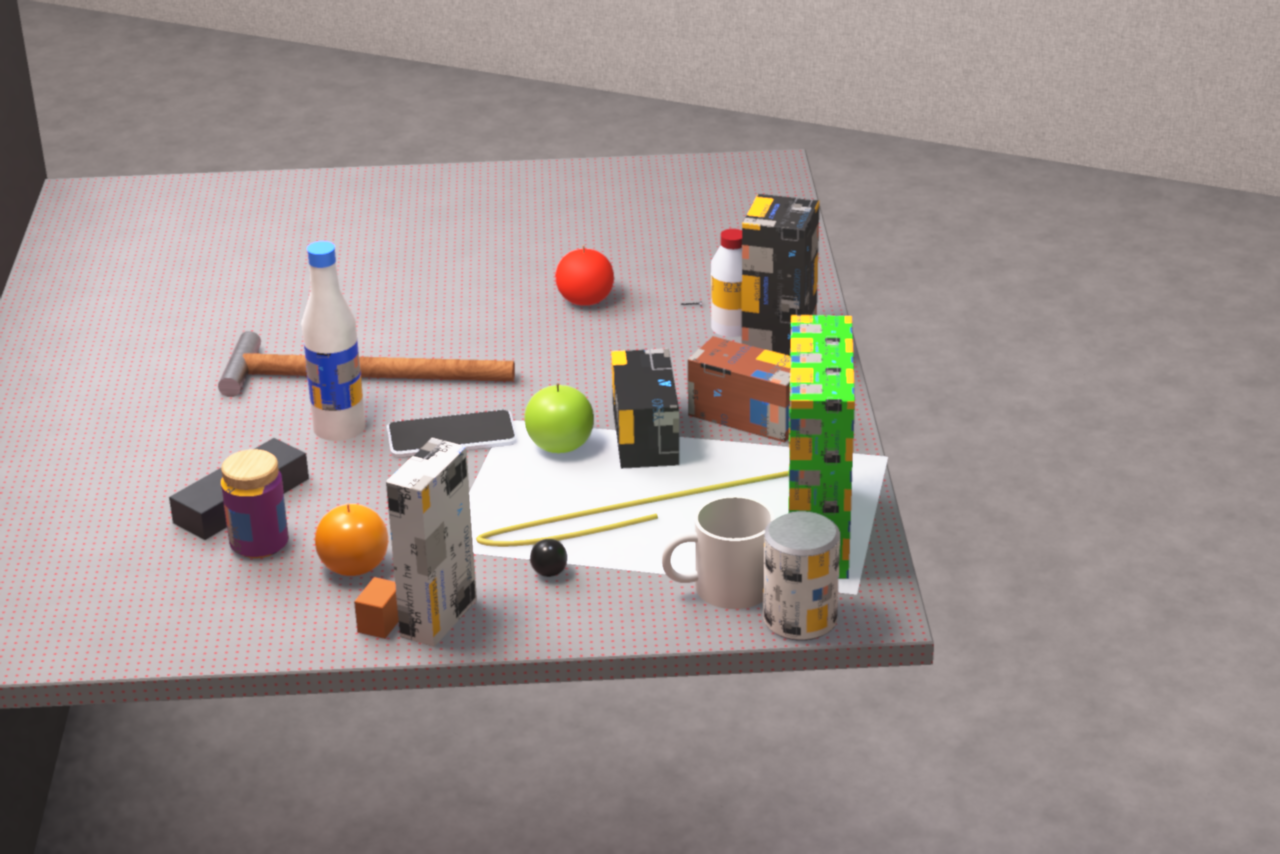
Give me the depth of the spot at pixel (806, 679). Give it in feet.
10.7

What is the Euclidean distance between the spot at pixel (685, 369) and the box at (645, 408), in feet?
0.8

what is distance between the spot at pixel (539, 419) and the spot at pixel (587, 423)
Give it in feet.
0.2

Can you measure the spot at pixel (329, 232) to the spot at pixel (259, 525), in feet?
2.5

